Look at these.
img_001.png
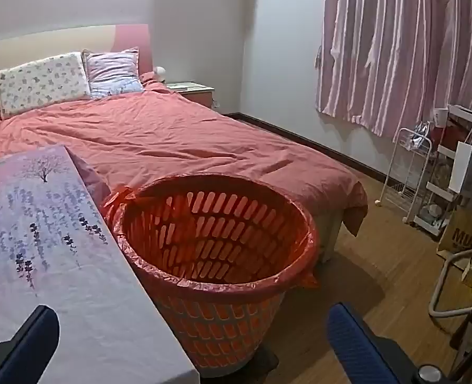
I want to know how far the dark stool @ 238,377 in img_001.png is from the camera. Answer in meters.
0.49 m.
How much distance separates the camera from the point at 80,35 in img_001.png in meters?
2.03 m.
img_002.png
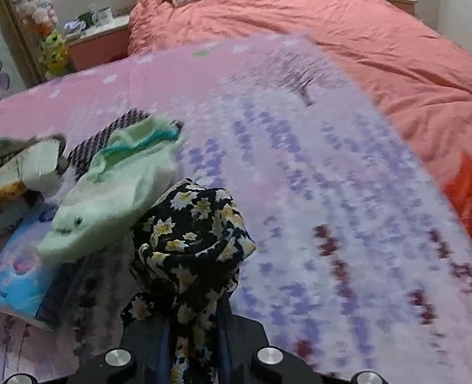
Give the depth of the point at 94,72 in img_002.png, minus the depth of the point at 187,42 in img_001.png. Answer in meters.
-2.35 m.
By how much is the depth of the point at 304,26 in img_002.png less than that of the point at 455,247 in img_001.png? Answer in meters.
0.32 m.
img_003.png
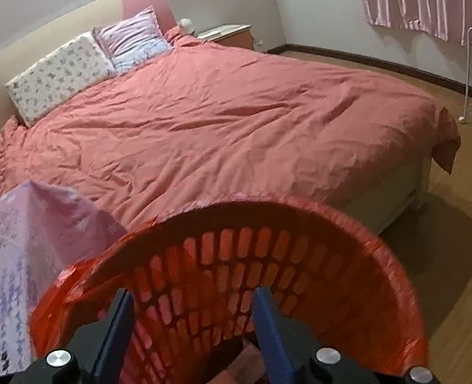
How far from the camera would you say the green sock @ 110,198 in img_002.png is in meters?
0.13 m.
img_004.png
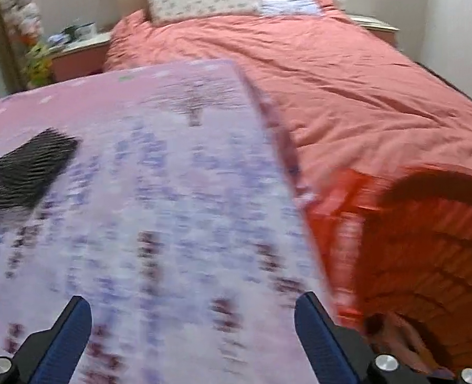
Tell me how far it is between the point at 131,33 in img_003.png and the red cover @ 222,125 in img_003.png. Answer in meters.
1.45 m.
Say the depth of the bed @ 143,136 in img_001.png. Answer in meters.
1.46 m.
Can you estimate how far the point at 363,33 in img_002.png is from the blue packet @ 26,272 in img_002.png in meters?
1.37 m.
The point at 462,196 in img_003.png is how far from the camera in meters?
1.09 m.
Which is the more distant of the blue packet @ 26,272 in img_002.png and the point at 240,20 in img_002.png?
The point at 240,20 in img_002.png.
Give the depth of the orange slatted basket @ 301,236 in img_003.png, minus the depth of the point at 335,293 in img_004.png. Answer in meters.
0.11 m.
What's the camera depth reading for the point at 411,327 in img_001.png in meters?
1.13 m.
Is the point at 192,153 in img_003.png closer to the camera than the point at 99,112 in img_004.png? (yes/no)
No.
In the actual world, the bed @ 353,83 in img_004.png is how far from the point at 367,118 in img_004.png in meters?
0.26 m.
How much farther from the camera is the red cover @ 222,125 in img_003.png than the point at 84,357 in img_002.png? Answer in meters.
0.86 m.
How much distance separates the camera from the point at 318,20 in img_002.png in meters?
1.29 m.
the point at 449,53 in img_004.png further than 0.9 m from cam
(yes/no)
Yes.
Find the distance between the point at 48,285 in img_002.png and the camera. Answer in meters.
0.13 m.
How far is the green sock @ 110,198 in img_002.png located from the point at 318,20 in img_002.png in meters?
1.46 m.
